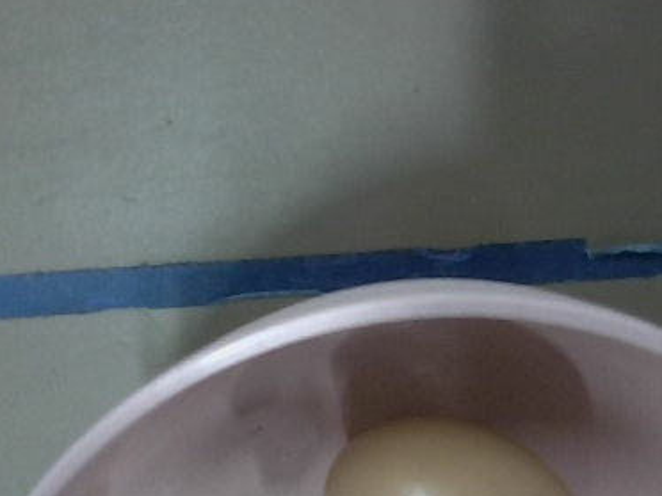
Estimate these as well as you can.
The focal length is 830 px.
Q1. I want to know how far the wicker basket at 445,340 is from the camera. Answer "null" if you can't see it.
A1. null

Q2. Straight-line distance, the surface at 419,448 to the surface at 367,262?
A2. about 43 mm

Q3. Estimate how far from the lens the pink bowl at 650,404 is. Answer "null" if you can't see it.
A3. about 165 mm

